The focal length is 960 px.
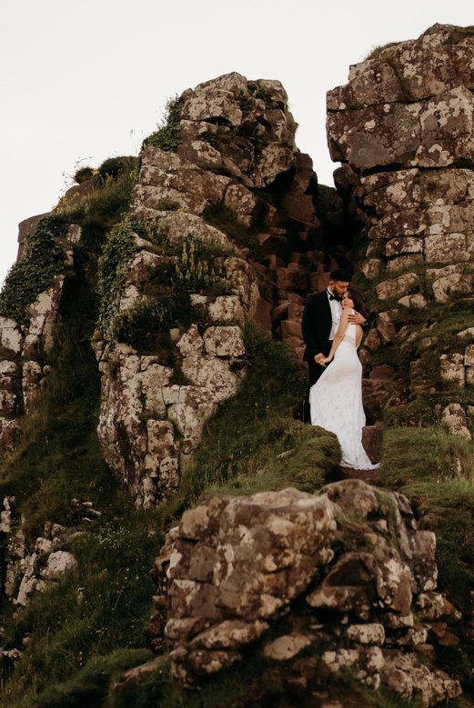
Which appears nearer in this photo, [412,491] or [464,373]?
[412,491]

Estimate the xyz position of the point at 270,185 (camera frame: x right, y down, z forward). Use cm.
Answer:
(81, -406, 2306)

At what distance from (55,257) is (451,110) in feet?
33.5

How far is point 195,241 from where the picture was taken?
20.8 m

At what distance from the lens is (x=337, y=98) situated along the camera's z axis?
22465mm

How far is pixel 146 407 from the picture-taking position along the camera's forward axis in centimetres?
1916

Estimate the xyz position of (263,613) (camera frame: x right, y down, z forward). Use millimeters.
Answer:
(294, 2791, 10574)

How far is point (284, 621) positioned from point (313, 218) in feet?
47.7

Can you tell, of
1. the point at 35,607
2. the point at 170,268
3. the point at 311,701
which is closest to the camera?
the point at 311,701

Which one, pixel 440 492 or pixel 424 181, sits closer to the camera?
pixel 440 492

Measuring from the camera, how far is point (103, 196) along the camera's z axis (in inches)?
1018

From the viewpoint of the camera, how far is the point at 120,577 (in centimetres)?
1657

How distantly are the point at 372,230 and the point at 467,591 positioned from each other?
10.3 meters

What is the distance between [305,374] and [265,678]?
32.6ft

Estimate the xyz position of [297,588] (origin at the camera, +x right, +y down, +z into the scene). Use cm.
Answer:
(67, 256, 1069)

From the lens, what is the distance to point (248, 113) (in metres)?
23.0

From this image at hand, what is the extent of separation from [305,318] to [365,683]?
8.68 metres

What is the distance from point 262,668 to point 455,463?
6029mm

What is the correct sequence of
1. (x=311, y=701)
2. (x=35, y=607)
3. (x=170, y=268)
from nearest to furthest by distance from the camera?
(x=311, y=701) < (x=35, y=607) < (x=170, y=268)

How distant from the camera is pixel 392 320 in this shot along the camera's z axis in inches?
785

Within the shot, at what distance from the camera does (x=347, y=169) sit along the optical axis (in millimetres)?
22056

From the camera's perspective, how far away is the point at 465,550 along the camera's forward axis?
1331 centimetres
